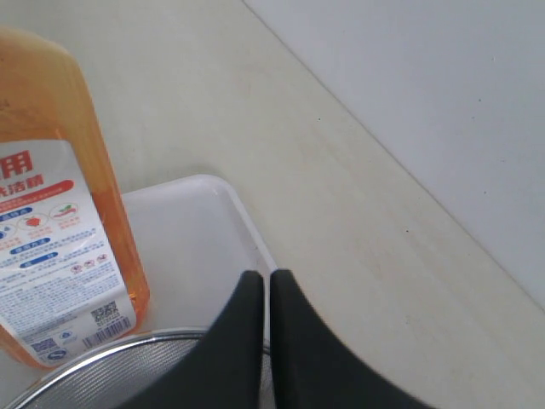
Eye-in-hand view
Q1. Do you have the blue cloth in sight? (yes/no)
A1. no

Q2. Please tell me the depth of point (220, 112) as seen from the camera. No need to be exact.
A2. roughly 0.48 m

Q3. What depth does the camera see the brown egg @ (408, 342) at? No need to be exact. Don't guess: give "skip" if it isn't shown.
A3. skip

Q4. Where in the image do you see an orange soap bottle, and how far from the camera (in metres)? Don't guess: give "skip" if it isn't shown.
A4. (52, 204), 0.18 m

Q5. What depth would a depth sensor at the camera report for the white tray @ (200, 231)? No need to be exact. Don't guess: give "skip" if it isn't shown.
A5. roughly 0.37 m

